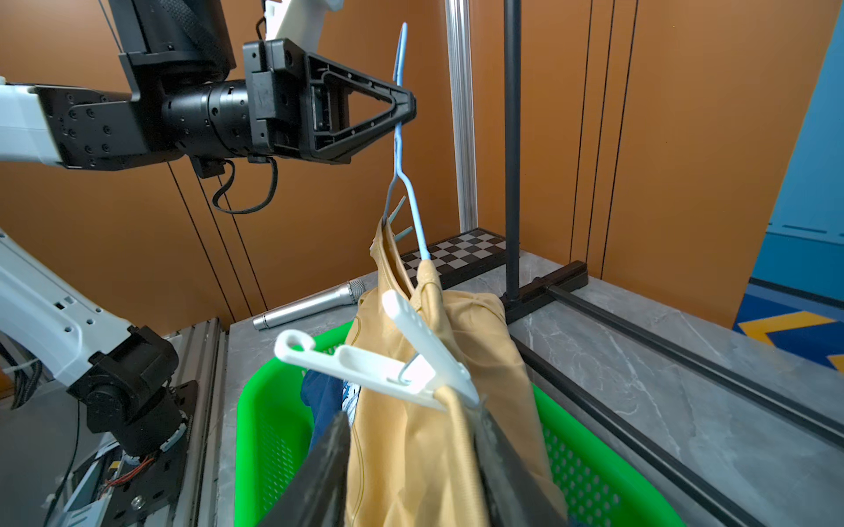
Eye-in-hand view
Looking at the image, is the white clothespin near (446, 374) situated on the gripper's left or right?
Right
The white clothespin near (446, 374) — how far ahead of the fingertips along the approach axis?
About 0.7 cm
